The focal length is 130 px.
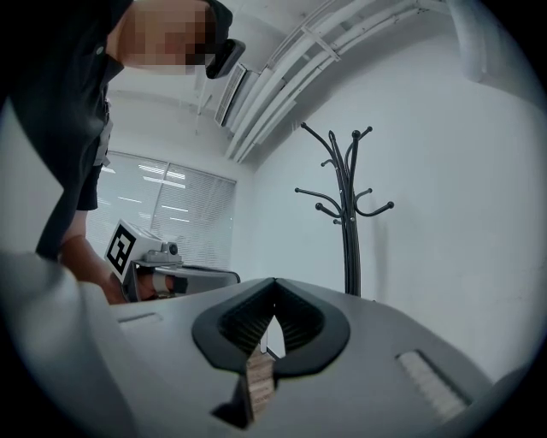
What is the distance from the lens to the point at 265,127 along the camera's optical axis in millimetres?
1596

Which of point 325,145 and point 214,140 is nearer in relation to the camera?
point 325,145

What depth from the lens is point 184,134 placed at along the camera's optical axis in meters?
1.708

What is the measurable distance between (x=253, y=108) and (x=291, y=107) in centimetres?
48.2

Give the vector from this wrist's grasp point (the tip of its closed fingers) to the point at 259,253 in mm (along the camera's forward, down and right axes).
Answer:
(1544, 462, -239)

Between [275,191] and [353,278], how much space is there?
1.403m

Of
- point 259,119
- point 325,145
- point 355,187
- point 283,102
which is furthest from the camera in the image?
point 259,119

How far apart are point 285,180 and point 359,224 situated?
982 millimetres

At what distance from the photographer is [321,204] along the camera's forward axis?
0.357 metres

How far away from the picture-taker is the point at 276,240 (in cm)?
139.4

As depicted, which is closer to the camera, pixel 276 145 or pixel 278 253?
pixel 278 253

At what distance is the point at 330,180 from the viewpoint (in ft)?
3.121

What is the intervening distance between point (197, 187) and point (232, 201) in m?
0.574

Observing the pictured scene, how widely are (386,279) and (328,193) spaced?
26.95 inches

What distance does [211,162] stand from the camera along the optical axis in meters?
1.911

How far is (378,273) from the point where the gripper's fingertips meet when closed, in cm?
74.9

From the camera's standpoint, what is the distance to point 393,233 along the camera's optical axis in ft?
1.743

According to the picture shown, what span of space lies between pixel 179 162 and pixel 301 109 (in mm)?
1956

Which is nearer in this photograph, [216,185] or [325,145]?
[325,145]

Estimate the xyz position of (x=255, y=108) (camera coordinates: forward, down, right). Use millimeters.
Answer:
(1319, -1329, -285)

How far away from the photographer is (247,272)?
5.838 feet

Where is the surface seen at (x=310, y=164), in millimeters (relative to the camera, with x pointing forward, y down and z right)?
(1170, -483, 315)

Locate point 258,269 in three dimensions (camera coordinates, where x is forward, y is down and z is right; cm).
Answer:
(159.7, 71.1, -25.4)

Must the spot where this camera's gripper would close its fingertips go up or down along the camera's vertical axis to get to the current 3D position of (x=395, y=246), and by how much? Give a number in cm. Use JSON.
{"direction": "down", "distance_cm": 11.1}

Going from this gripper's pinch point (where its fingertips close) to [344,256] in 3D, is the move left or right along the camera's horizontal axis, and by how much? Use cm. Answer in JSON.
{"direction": "right", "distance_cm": 22.0}

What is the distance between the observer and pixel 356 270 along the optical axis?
1.087ft

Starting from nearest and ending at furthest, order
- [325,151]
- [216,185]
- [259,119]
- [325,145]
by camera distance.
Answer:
[325,145] < [325,151] < [259,119] < [216,185]
